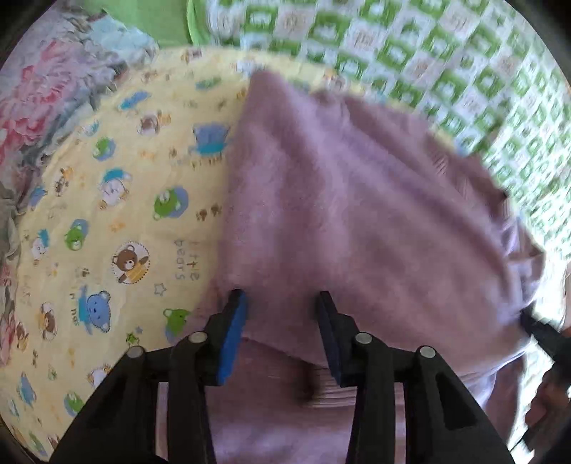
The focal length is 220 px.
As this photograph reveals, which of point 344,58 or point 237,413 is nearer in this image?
point 237,413

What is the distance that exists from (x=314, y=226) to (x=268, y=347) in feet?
0.254

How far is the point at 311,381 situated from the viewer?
0.112 metres

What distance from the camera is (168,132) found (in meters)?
0.154

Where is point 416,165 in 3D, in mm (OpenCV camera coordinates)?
(120, -67, 159)

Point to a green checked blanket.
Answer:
(445,60)

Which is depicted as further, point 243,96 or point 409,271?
point 243,96

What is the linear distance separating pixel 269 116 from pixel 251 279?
11.8cm

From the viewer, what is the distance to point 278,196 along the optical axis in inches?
5.18

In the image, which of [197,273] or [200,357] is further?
[197,273]

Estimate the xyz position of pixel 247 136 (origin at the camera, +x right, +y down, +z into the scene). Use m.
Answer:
(-0.024, -0.074, 0.141)

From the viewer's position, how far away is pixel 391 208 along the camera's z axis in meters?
0.144

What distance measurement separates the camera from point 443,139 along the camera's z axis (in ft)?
0.631

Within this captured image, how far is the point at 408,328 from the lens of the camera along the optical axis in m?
0.119

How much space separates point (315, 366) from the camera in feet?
0.372

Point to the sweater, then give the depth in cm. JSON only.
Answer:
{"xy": [339, 221], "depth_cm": 13.3}

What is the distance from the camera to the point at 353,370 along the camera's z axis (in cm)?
6.4

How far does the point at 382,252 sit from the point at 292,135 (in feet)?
0.335

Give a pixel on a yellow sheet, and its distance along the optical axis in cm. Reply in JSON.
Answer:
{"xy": [106, 221], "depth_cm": 13.3}

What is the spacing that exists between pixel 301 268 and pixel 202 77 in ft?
0.755
